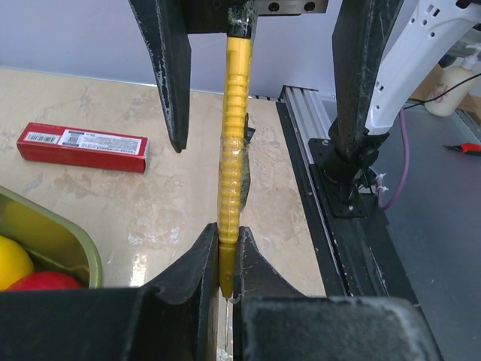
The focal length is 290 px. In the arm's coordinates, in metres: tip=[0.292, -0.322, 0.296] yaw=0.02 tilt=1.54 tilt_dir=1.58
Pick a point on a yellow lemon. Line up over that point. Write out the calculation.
Yellow lemon: pixel (16, 262)
Spot straight below the gripper: (229, 231)
Offset right in the image: about -0.195 m
Offset up in the image: about 0.054 m, after correcting for the viewing angle (in raw pixels, the point is below the landing spot)
Image right, in the arm's axes = (cos(yaw), sin(yaw)) = (cos(0.02), sin(0.02)) = (1.000, 0.020)
Image up, in the arm's axes = (-sin(yaw), cos(yaw)) = (-0.020, 1.000)
Move = offset right * image right + offset up * image up = -0.195 * (1.000, 0.020) + 0.054 * (-0.020, 1.000) = (-0.196, 0.050) m
Goal = tip + move = (0.292, -0.322) + (-0.196, 0.050) = (0.096, -0.272) m
Length of the move = sqrt((-0.196)^2 + 0.050^2) = 0.202 m
Lined up before the move (within 0.02 m)? 0.202 >= 0.02, so no
